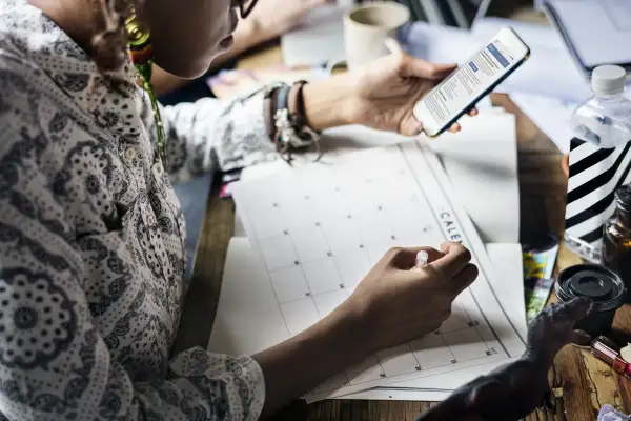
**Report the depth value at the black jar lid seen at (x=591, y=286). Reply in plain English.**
The black jar lid seen at (x=591, y=286) is at a depth of 92.0 centimetres.

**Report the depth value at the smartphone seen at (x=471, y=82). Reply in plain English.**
The smartphone seen at (x=471, y=82) is at a depth of 106.3 centimetres.

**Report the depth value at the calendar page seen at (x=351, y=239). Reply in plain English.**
The calendar page seen at (x=351, y=239) is at a depth of 105.3 centimetres.

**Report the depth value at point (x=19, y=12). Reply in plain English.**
Point (x=19, y=12) is at a depth of 85.2 centimetres.

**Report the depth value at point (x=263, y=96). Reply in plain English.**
Point (x=263, y=96) is at a depth of 119.5 centimetres.

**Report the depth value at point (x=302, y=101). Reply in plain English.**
Point (x=302, y=101) is at a depth of 119.3 centimetres.

